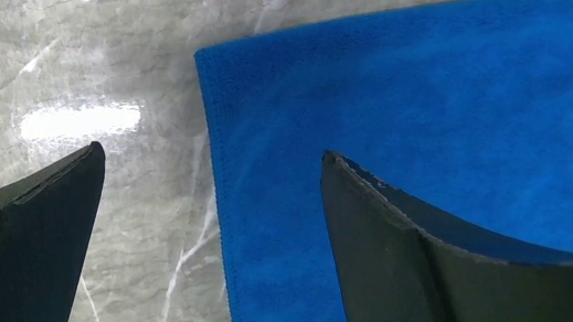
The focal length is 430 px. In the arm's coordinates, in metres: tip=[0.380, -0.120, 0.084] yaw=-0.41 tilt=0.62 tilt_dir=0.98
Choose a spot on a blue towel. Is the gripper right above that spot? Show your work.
Blue towel: pixel (454, 98)
Going straight down, the gripper lands at: (200, 104)
Gap right in the image: about 0.132 m
Gap up in the image: about 0.002 m
Image right, in the arm's axes = (cos(yaw), sin(yaw)) = (cos(-0.41), sin(-0.41)) = (0.917, -0.399)
Image up, in the arm's axes = (-sin(yaw), cos(yaw)) = (0.399, 0.917)
Move = gap right * image right + gap up * image up = 0.132 * (0.917, -0.399) + 0.002 * (0.399, 0.917) = (0.122, -0.051) m
Goal = tip + move = (0.380, -0.120) + (0.122, -0.051) = (0.502, -0.171) m
Distance to move = sqrt(0.122^2 + (-0.051)^2) = 0.132 m
Lined up (within 0.02 m)? 0.132 >= 0.02, so no
